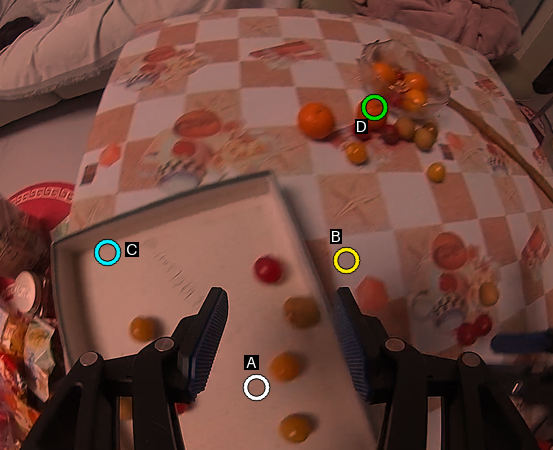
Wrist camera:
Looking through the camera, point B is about 227 mm away.
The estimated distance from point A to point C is 175 mm.
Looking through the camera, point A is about 181 mm away.
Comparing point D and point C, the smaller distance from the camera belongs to point C.
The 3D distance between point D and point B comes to 169 mm.
